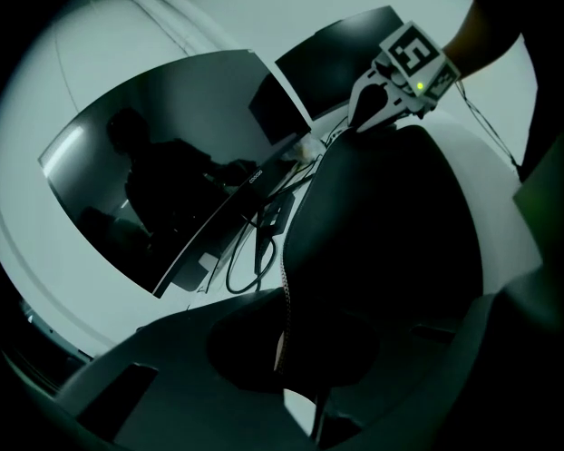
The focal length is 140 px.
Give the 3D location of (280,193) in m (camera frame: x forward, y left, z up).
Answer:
(0.373, 0.004, 0.088)

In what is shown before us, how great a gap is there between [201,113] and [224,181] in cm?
15.5

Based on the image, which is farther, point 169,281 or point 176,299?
point 176,299

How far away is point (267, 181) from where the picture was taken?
1.427 ft

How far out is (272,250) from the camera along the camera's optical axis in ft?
0.863

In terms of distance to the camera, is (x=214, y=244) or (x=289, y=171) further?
(x=289, y=171)

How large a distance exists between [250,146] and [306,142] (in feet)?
0.792

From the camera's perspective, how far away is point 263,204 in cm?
38.1

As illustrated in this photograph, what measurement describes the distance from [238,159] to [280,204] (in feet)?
0.453

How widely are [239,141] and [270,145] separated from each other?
0.279 ft

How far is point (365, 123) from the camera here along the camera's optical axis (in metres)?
0.172

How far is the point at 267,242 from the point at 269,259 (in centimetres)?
4.1

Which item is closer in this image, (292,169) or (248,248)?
(248,248)

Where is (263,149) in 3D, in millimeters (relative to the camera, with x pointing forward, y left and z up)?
(310, 46, 188)

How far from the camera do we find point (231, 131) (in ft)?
0.837

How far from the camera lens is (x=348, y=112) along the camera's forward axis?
0.606 ft

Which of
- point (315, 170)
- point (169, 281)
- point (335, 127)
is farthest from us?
point (335, 127)

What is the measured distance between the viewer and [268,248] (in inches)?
10.76

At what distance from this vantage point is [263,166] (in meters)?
0.310

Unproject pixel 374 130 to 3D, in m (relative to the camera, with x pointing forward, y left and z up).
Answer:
(0.167, -0.149, 0.154)

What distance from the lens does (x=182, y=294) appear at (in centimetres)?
31.6

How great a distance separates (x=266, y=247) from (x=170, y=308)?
0.363 m

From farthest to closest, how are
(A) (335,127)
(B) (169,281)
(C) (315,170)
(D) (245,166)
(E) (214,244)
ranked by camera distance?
(A) (335,127) > (C) (315,170) > (E) (214,244) > (D) (245,166) > (B) (169,281)
